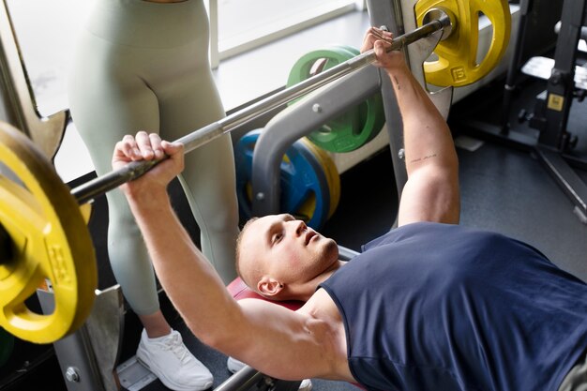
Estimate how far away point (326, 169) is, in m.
2.699
